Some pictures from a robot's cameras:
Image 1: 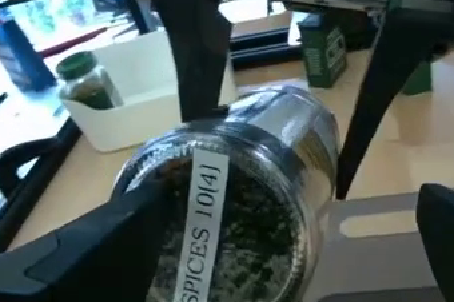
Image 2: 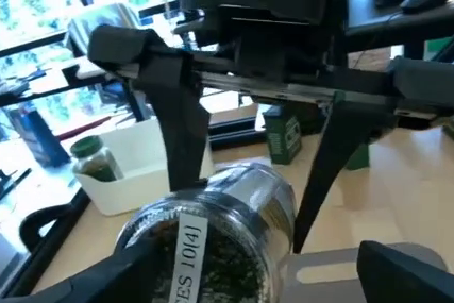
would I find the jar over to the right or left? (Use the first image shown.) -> left
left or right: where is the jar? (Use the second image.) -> left
